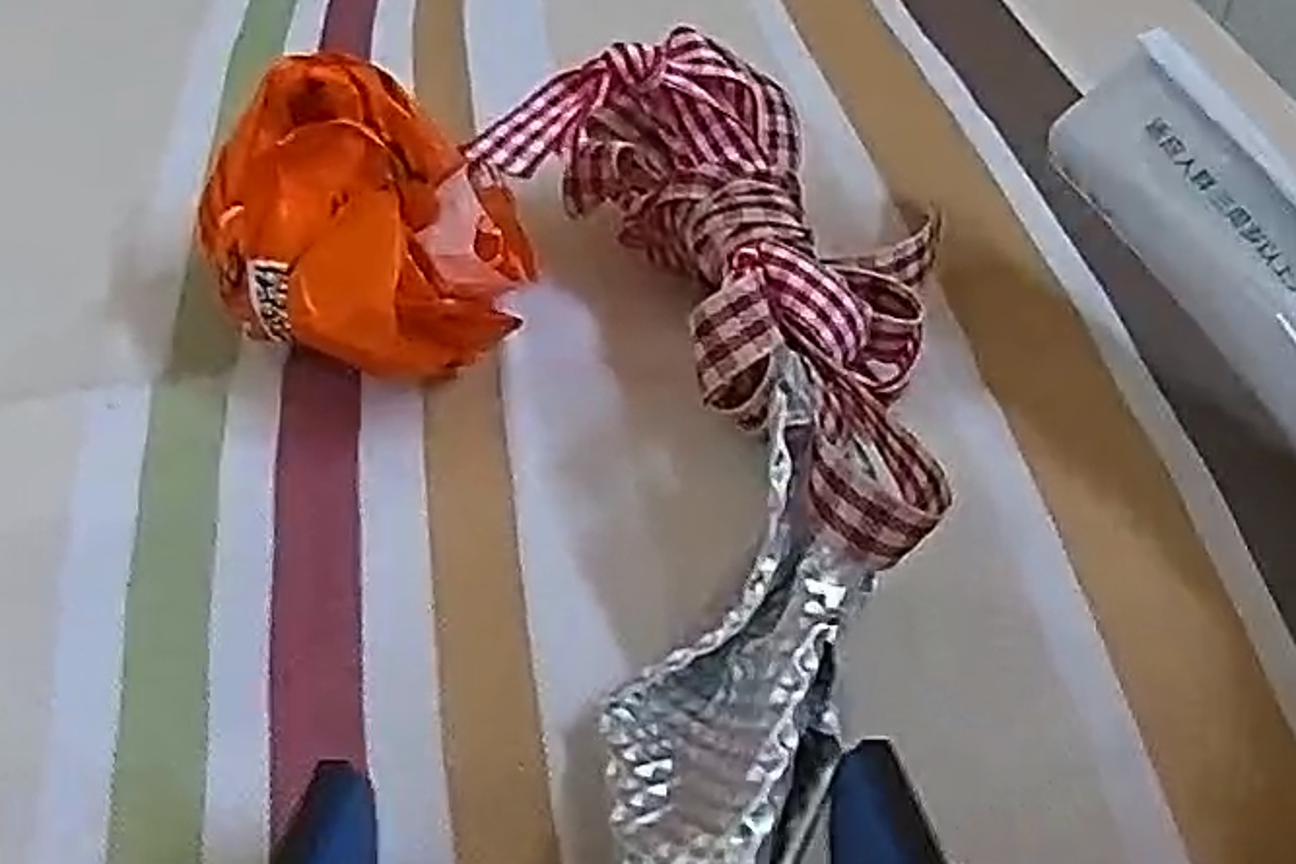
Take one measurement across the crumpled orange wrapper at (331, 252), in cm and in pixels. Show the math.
True size ~ 4.2 cm
Edges: (242, 333), (454, 141)
Size in pixels = sqrt((454 - 242)**2 + (333 - 141)**2) = 286 px
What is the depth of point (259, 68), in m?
0.243
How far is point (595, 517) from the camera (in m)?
0.162
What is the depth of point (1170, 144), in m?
0.163
